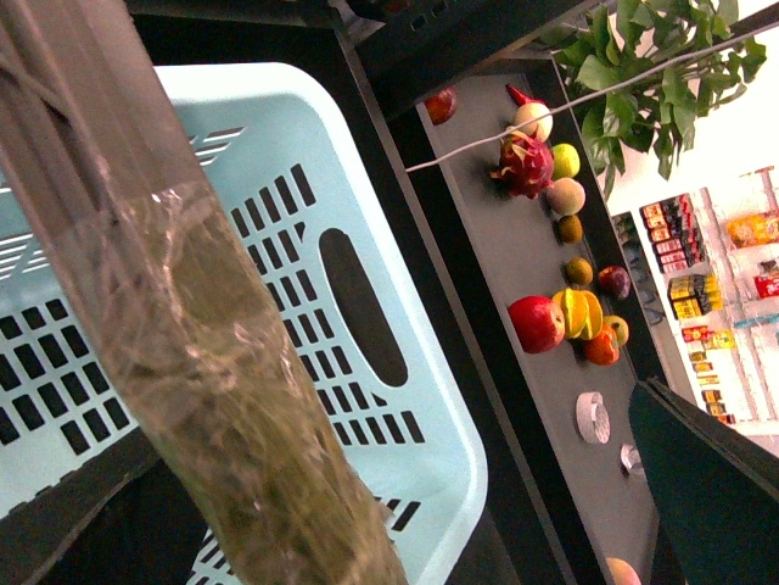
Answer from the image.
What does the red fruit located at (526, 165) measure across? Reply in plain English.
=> Something like 0.102 m.
